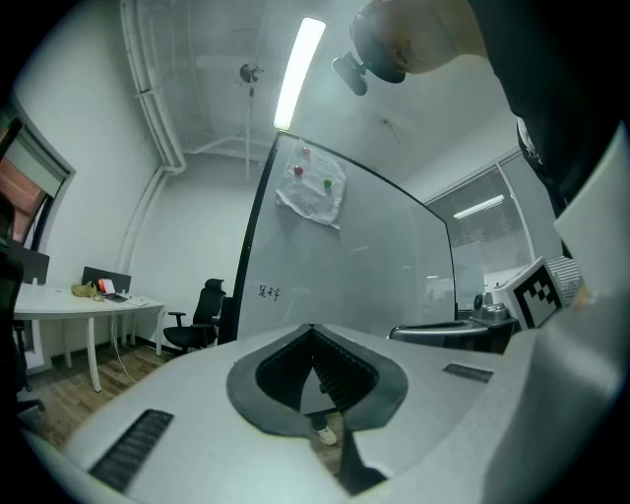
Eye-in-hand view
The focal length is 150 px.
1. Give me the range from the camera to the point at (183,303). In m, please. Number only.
1.663
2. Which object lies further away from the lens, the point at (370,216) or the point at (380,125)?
point at (380,125)
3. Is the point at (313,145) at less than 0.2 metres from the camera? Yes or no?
No
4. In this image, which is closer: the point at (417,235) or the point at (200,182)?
point at (417,235)
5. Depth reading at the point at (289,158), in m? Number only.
0.427
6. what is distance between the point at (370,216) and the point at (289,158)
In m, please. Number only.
0.340
